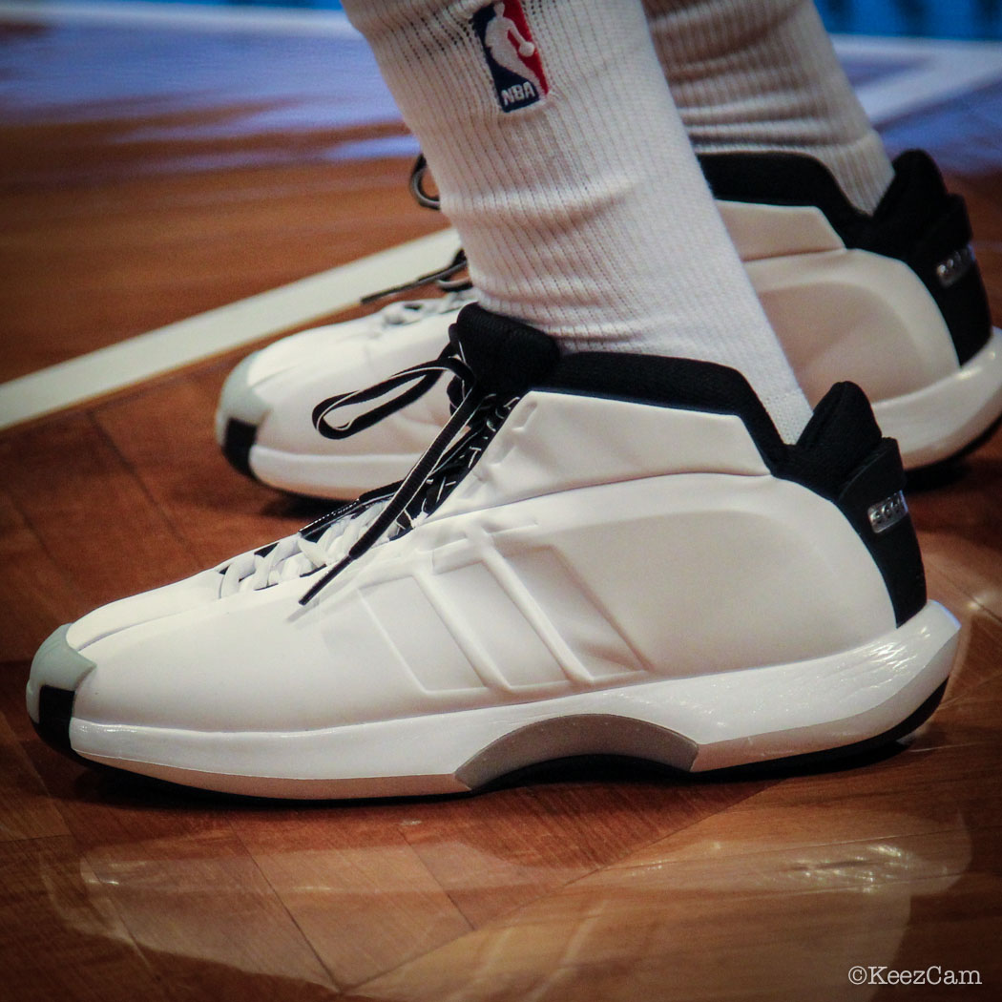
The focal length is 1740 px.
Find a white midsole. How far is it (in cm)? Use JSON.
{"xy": [467, 735], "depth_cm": 59.1}
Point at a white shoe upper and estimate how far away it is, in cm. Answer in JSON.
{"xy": [533, 587], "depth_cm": 58.4}
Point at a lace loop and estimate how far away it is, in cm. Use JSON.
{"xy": [381, 388], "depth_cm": 61.9}
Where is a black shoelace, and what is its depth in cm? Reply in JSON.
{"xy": [432, 461], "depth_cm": 60.0}
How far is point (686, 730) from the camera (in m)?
0.579
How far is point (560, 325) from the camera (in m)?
0.577
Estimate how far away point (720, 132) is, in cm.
75.7
